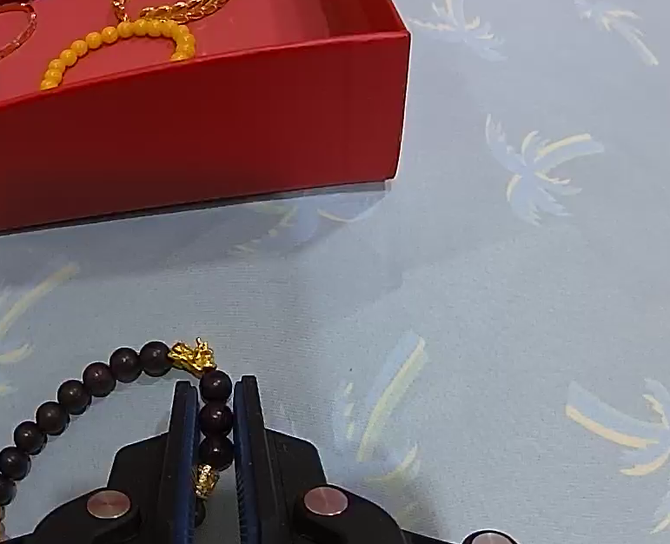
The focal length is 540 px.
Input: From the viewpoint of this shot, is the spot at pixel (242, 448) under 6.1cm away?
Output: no
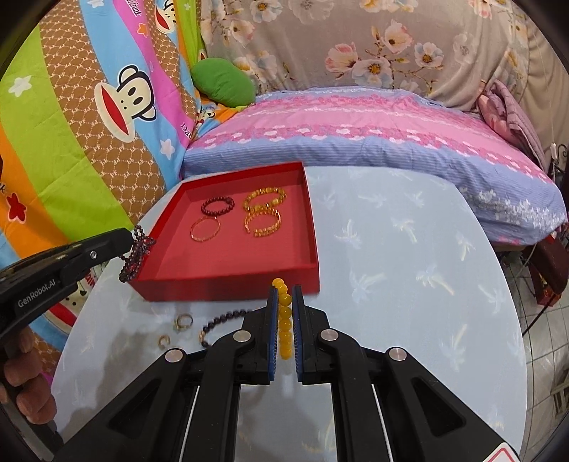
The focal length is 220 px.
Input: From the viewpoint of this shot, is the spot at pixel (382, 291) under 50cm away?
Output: yes
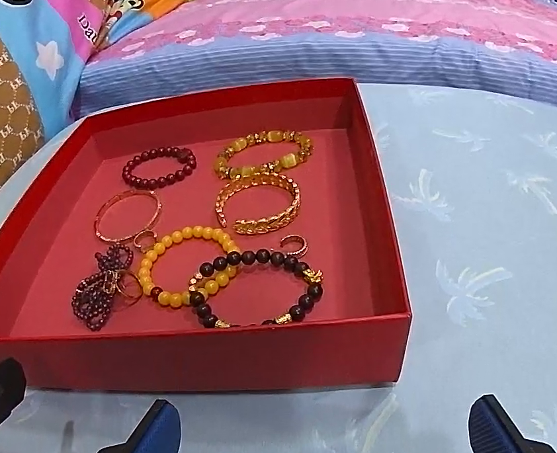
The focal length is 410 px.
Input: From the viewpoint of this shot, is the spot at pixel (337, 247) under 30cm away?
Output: yes
